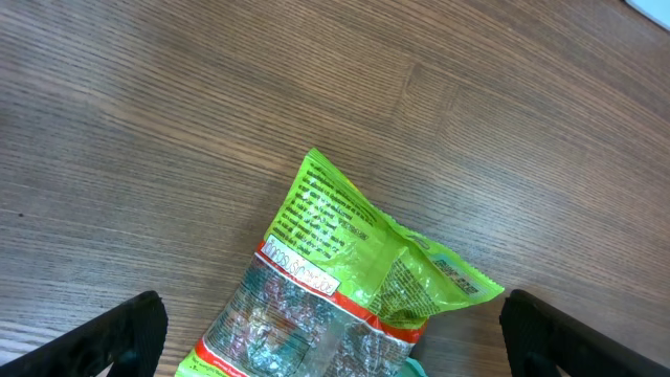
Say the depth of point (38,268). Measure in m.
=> approx. 0.184 m
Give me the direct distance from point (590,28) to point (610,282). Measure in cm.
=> approx. 22.4 cm
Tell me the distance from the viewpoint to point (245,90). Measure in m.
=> approx. 0.195 m
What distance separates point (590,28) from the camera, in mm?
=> approx. 251 mm
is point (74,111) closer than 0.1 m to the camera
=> no
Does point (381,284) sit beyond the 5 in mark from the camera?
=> yes
